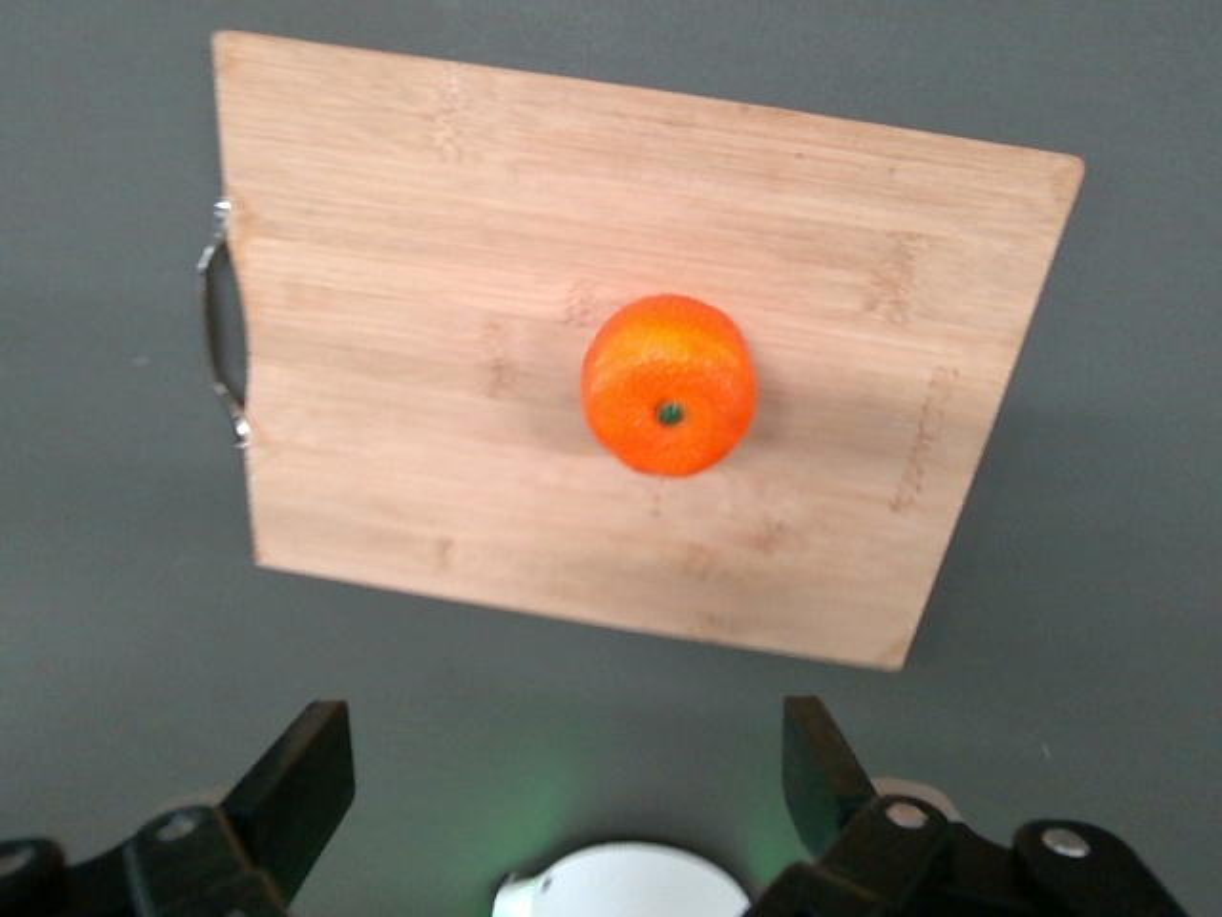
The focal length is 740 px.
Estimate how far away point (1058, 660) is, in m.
0.37
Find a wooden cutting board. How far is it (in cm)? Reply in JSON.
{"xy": [443, 224], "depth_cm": 30.0}
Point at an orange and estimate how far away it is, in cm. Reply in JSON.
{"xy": [669, 377], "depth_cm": 26.2}
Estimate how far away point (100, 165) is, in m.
0.31
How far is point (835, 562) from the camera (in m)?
0.35
